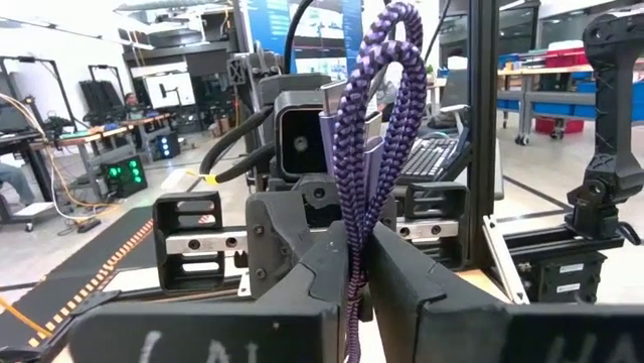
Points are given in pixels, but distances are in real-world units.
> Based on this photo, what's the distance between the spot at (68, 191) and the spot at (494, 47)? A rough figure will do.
178in
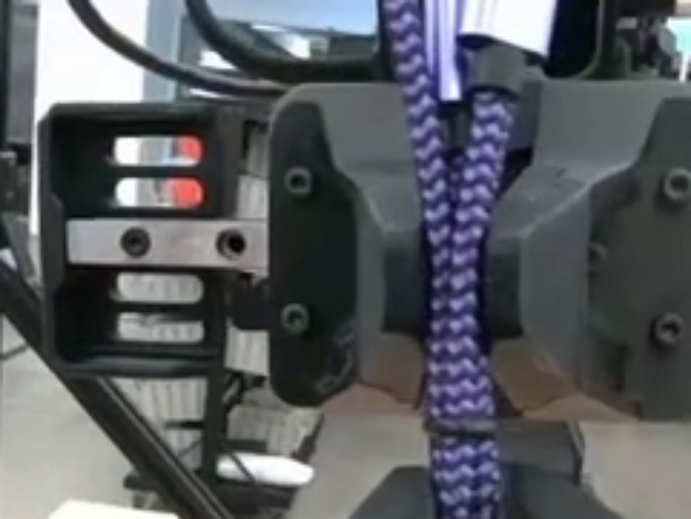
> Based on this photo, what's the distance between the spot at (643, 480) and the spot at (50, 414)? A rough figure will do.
85in
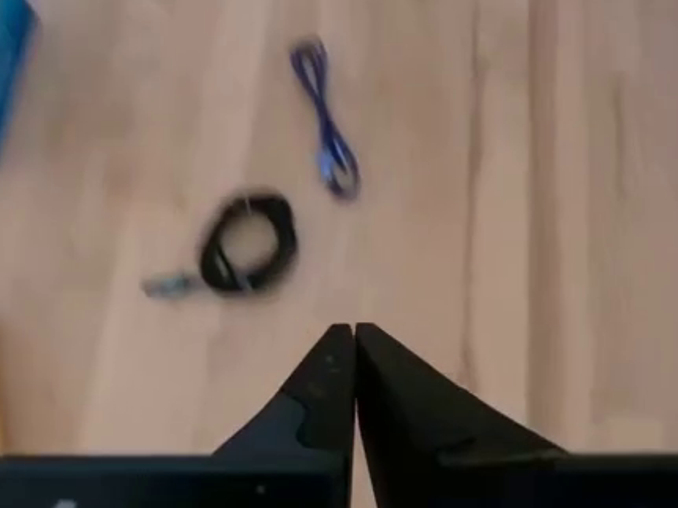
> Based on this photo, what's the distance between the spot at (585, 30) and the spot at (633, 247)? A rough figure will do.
8in
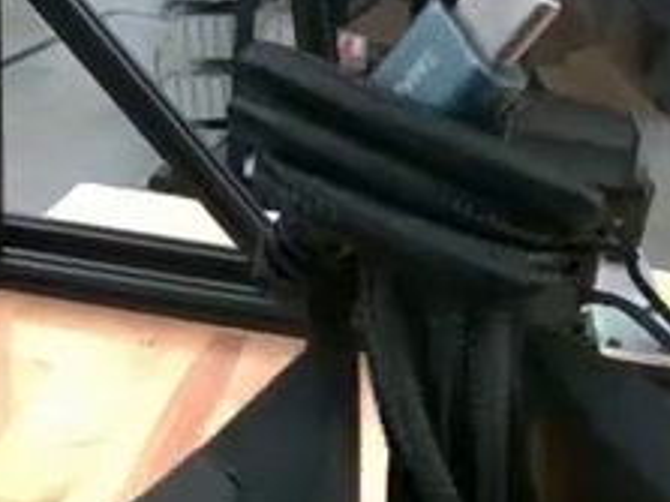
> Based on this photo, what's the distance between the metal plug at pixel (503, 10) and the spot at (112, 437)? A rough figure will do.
17in
